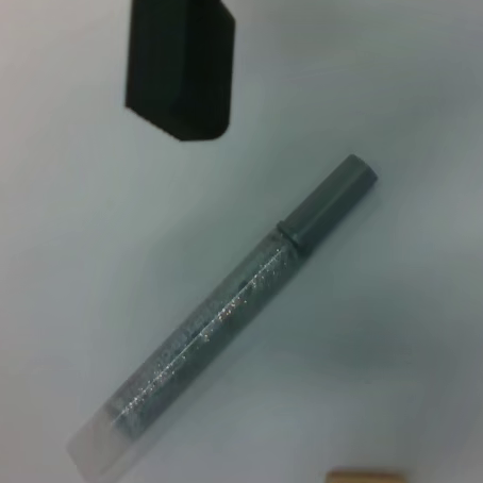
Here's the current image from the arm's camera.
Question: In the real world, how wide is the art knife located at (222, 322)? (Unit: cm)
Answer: 1.4 cm.

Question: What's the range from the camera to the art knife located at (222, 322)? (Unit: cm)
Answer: 19.8 cm.

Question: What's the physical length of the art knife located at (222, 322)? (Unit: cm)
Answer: 13.3 cm.

